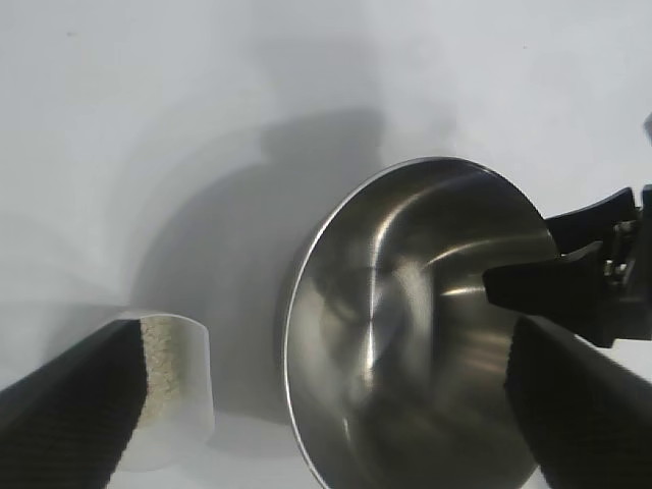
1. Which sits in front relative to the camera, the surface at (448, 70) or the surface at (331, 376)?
surface at (331, 376)
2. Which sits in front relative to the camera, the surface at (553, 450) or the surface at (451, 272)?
surface at (553, 450)
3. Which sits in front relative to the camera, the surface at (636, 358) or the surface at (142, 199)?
surface at (142, 199)
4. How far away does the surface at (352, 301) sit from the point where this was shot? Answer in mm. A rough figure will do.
389
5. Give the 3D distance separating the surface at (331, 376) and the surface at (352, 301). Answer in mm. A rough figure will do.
56
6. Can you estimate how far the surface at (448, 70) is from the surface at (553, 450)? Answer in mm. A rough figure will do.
397
